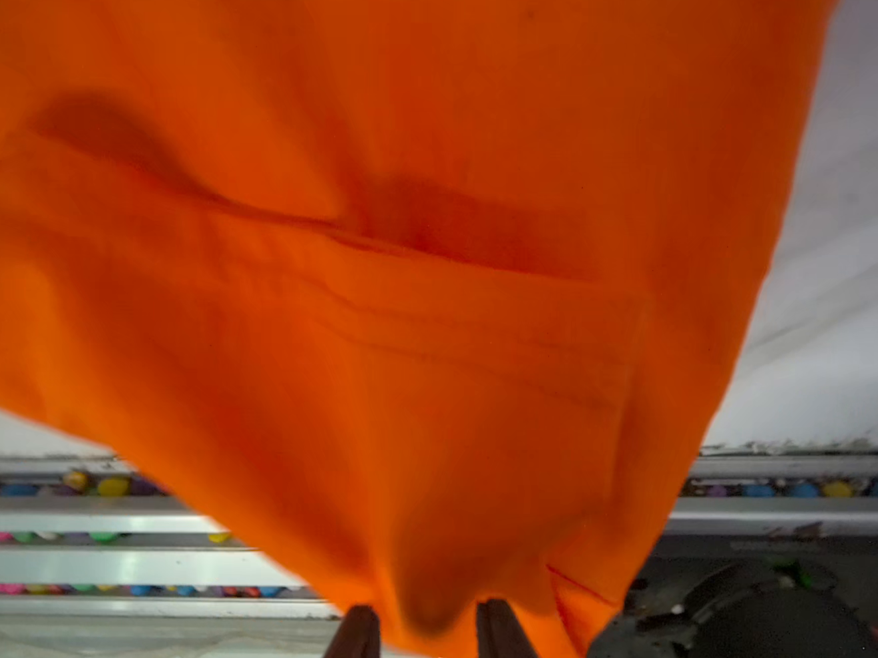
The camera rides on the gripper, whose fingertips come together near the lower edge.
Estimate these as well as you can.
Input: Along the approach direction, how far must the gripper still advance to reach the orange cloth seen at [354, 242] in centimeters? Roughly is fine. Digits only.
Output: 5
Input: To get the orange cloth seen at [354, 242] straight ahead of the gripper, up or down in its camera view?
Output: up
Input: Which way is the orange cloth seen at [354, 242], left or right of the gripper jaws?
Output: left
